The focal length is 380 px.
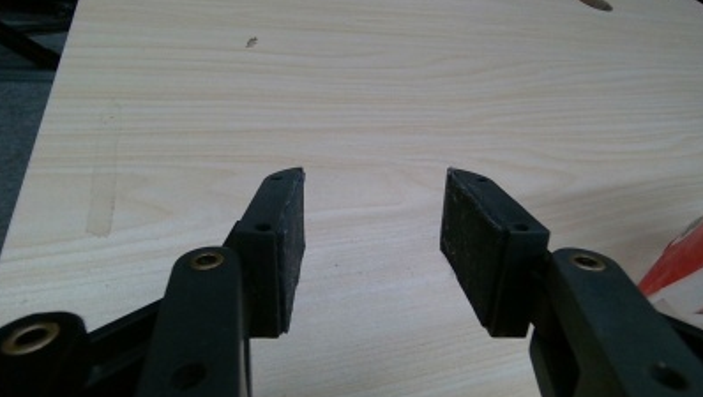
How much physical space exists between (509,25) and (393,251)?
0.31 metres

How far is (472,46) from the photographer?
13.15 inches

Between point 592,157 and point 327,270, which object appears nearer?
point 327,270

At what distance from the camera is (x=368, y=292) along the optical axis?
0.17 metres

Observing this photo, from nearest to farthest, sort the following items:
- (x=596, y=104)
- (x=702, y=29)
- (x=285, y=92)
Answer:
(x=285, y=92)
(x=596, y=104)
(x=702, y=29)

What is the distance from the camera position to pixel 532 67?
0.33m

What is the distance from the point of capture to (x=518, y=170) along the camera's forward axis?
24.1 cm

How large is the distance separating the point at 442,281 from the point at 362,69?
16.7cm

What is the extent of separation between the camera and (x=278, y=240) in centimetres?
8.0

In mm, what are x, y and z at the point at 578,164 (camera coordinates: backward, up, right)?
(-258, 23, 153)

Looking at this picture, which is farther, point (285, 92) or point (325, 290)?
point (285, 92)

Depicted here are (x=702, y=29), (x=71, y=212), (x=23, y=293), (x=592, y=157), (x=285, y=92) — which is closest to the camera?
(x=23, y=293)

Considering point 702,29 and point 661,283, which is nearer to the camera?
point 661,283

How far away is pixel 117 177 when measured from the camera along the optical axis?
0.585 feet

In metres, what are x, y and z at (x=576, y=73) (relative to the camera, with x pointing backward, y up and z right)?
(-0.346, 0.113, 0.203)

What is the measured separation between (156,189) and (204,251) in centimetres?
12.1

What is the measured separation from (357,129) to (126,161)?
4.94 inches

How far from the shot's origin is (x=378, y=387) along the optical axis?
0.14 metres

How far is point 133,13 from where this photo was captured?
0.860 feet

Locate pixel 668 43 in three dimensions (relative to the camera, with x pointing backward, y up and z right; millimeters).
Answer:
(-445, 180, 368)

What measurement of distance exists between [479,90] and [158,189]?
23.1cm

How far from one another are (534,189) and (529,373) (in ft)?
0.37

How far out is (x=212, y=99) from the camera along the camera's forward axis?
22.4 cm
